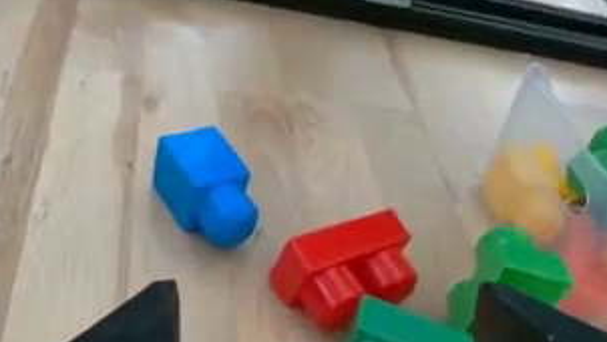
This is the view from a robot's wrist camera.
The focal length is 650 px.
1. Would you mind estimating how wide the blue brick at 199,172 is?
around 4.3 cm
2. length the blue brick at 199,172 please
around 6.3 cm
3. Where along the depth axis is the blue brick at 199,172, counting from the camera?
around 30.5 cm
